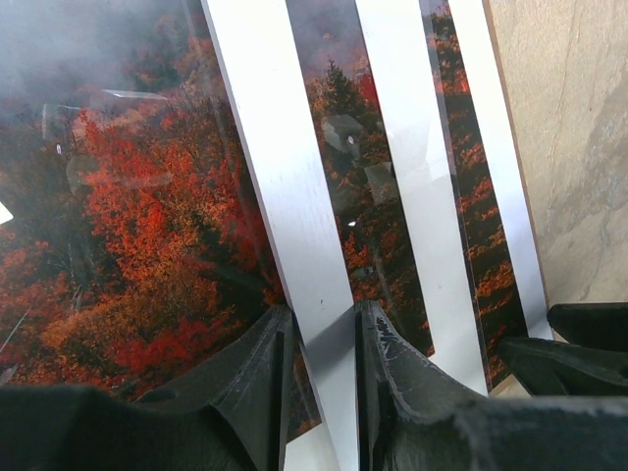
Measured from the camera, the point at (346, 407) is 16.9 centimeters away.
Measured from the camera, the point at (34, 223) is 12.0 centimeters away.
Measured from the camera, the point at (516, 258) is 19.7 centimeters away.
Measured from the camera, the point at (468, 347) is 19.5 centimeters away.
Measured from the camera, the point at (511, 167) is 18.3 centimeters away.
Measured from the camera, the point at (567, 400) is 3.2 centimeters away.
